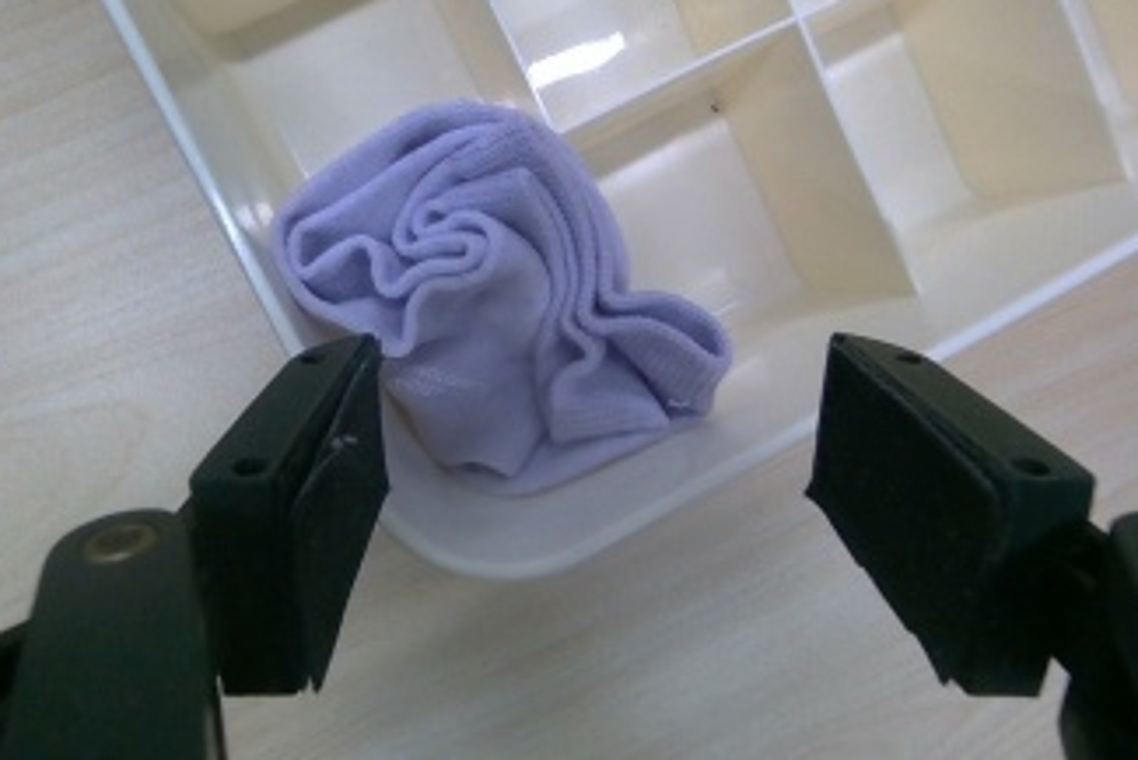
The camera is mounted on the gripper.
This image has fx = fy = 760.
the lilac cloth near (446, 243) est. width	5.1 centimeters
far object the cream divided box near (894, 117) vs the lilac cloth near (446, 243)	the cream divided box
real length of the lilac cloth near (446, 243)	7.5 centimeters
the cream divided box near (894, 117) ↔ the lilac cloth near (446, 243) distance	14.6 centimeters
